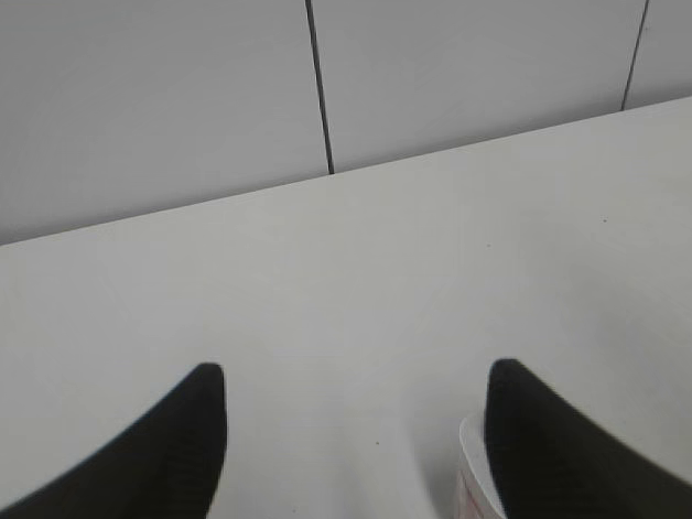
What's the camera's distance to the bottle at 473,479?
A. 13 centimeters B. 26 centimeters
B.
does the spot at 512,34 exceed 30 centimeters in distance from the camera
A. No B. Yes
B.
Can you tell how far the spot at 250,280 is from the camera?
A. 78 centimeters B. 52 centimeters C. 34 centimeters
B.
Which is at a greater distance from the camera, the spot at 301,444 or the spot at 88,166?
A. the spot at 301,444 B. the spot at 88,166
B.
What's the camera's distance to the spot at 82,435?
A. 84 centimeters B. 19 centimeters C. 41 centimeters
C.
